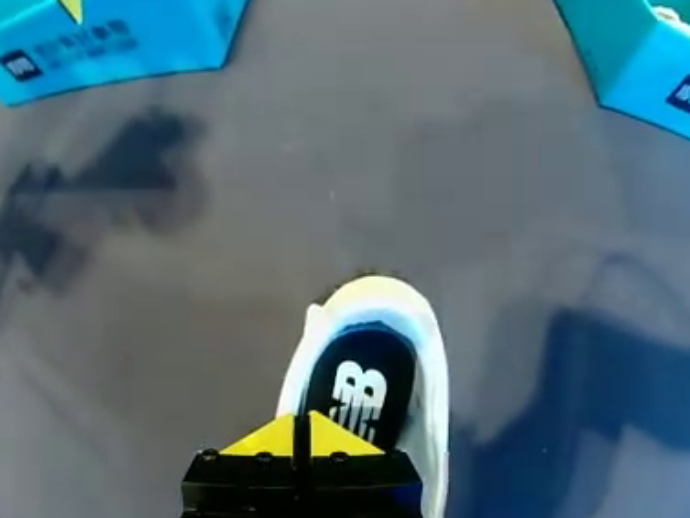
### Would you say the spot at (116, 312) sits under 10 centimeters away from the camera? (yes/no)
No.

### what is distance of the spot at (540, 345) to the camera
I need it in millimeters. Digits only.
272

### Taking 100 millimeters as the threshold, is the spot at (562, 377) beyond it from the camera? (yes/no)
Yes.

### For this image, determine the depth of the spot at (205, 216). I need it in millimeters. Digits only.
305

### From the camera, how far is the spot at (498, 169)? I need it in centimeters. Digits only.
31.3

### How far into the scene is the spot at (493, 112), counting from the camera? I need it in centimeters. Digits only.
33.0

